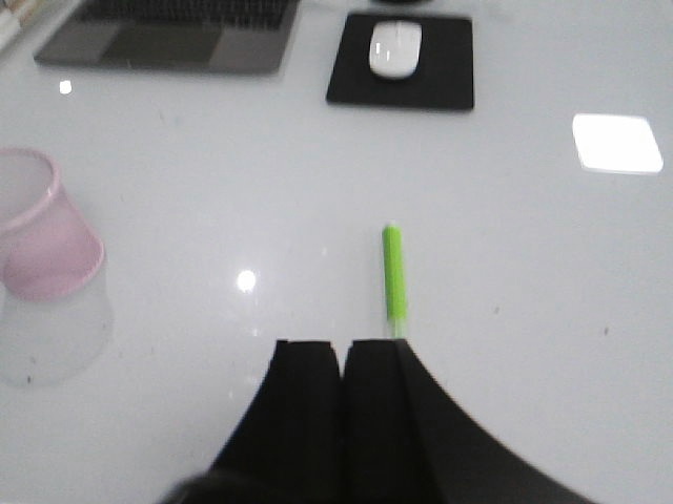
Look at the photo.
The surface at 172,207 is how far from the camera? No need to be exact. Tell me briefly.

The depth is 19 inches.

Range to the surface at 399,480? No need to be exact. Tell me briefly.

Somewhere near 3 inches.

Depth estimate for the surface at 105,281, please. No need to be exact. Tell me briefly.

Roughly 17 inches from the viewpoint.

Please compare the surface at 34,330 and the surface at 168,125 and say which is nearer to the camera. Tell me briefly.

The closer one is the surface at 34,330.

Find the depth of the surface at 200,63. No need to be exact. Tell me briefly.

24 inches from the camera.

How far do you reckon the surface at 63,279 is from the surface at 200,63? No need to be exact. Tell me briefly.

Just about 12 inches.

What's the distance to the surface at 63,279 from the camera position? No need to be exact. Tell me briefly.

It's 16 inches away.

